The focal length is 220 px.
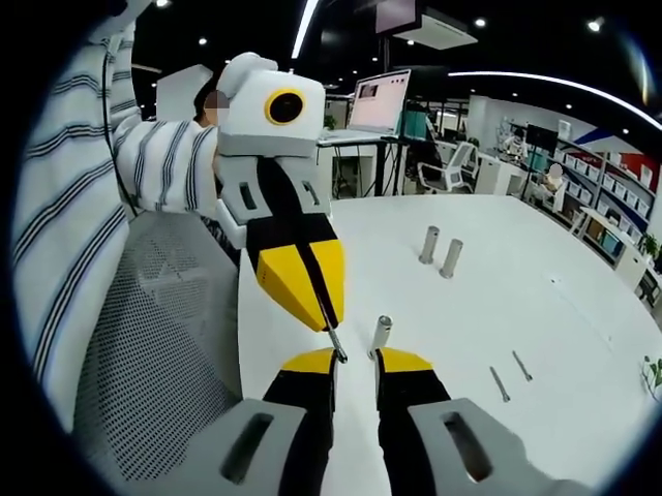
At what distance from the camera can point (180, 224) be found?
9.08 inches

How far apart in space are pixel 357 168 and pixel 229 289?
2248mm

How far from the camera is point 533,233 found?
20.50 inches

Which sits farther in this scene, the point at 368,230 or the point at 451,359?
the point at 368,230

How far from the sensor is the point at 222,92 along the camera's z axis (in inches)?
4.21

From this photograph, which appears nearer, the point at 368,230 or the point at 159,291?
the point at 159,291

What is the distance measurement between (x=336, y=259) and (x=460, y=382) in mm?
200

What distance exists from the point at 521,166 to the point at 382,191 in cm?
387.9

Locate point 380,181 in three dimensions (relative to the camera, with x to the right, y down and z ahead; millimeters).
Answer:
(147, -302, 887)

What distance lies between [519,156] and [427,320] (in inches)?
185.35

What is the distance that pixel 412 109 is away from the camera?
156.0 cm

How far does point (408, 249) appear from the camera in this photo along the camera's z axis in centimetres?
40.1

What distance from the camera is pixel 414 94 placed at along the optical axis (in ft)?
4.762

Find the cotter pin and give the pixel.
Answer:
(336, 344)

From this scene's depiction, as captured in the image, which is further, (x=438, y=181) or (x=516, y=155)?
(x=516, y=155)

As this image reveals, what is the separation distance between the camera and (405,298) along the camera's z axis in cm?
29.7

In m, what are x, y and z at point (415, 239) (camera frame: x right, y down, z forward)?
(0.143, -0.027, 0.433)

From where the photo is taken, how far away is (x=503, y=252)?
0.407 m
